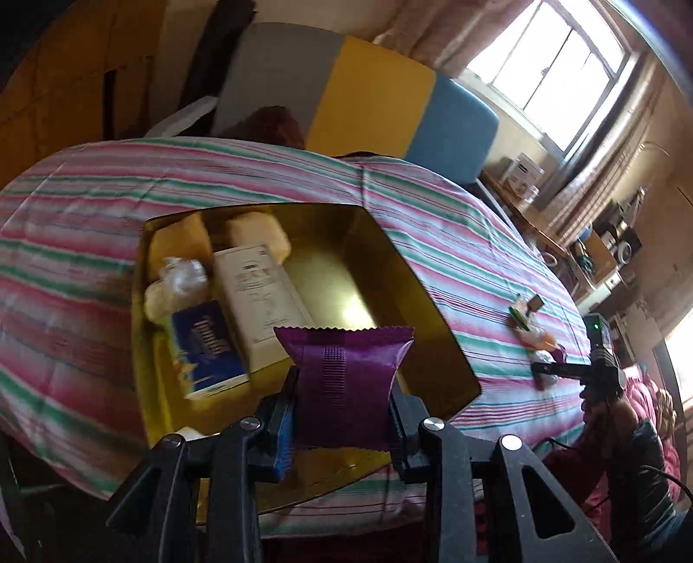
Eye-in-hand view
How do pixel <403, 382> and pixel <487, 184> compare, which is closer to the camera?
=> pixel <403, 382>
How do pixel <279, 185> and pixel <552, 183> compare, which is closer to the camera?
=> pixel <279, 185>
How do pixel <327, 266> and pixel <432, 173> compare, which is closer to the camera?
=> pixel <327, 266>
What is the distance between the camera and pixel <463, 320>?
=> 36.5 centimetres
